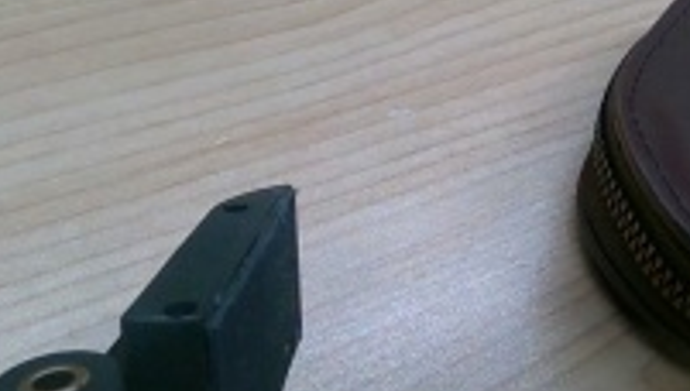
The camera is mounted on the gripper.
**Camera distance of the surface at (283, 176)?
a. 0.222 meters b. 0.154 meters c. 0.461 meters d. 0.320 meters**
b

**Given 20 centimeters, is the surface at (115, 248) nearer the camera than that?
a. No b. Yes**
b

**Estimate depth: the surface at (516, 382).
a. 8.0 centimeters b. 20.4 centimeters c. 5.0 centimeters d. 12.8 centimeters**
d

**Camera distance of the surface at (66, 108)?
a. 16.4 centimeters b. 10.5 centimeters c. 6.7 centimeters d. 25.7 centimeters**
a

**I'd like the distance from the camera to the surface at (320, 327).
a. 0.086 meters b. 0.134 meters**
b

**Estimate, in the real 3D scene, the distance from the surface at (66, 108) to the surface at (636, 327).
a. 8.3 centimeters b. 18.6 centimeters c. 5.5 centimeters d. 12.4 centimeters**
d

